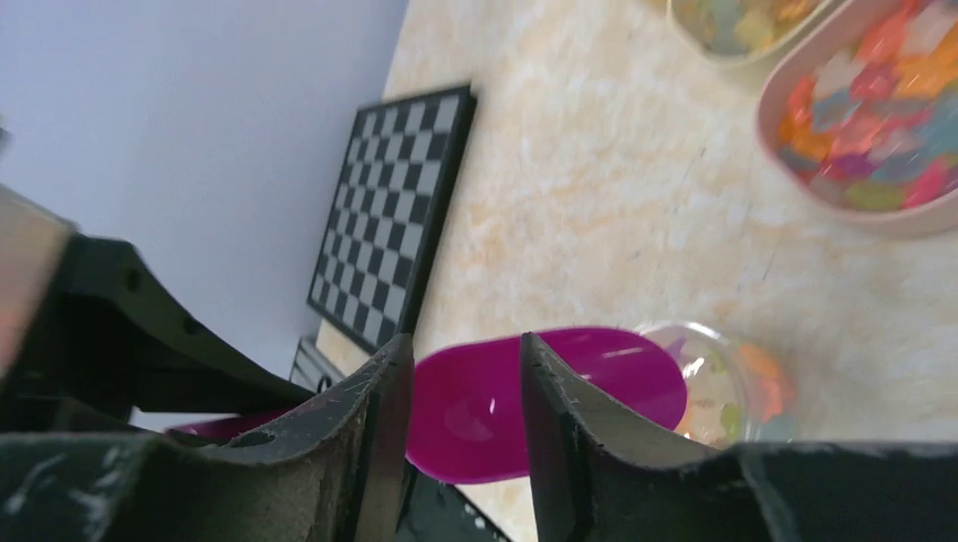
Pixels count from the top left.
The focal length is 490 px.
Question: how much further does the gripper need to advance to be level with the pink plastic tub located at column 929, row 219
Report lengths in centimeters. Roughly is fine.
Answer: Close to 6 cm.

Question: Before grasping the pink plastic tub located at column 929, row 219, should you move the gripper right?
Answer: Yes.

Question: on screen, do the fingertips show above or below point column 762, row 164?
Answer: In the image, the fingertips are below point column 762, row 164.

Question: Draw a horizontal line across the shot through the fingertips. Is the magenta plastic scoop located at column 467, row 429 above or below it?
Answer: The magenta plastic scoop located at column 467, row 429 appears below the fingertips in the shot.

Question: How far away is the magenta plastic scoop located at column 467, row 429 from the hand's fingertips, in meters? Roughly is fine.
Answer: Close to 0.06 m.

